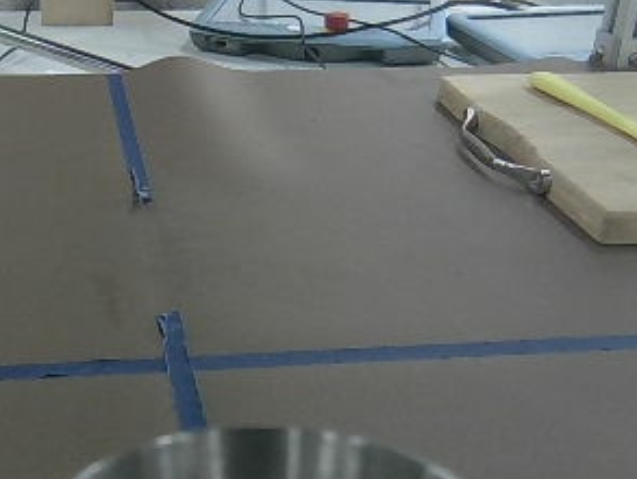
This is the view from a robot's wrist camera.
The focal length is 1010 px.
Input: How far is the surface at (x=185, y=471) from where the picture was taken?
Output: 18.4 cm
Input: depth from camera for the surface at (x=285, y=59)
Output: 118.5 cm
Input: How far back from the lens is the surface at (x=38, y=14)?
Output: 133.5 cm
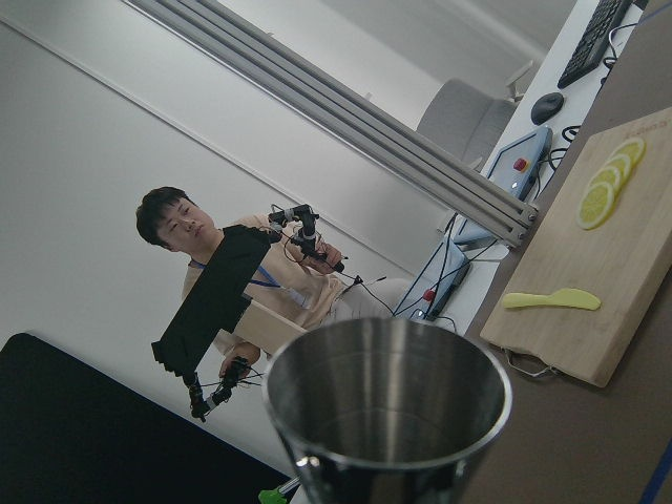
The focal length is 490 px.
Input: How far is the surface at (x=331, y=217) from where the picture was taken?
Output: 267.3 cm
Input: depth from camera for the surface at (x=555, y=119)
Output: 117.5 cm
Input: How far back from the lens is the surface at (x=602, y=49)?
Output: 112.8 cm
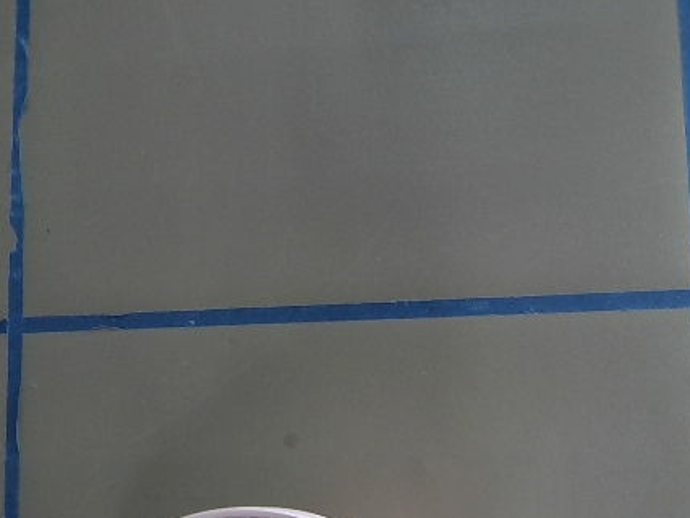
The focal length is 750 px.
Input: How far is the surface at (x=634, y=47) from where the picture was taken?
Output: 41.6 cm
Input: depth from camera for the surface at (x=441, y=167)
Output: 43.0 cm
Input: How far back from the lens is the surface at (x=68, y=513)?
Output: 45.3 cm
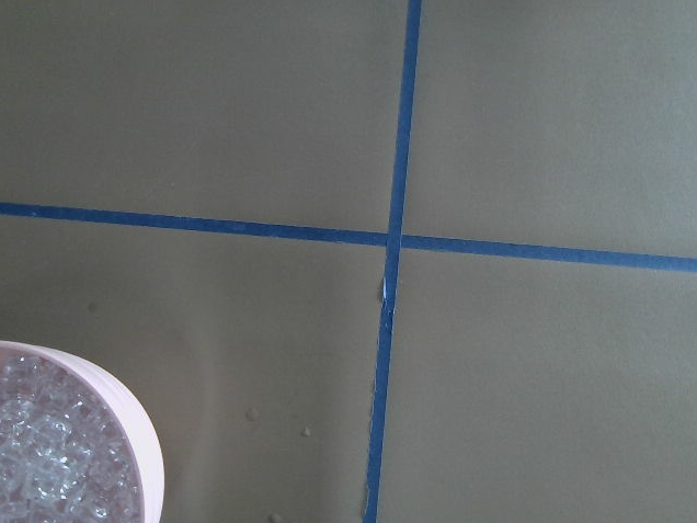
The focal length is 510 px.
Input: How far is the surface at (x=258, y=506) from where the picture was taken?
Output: 38.2 cm
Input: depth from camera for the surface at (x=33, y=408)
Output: 35.4 cm
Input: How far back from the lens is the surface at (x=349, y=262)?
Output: 38.8 cm
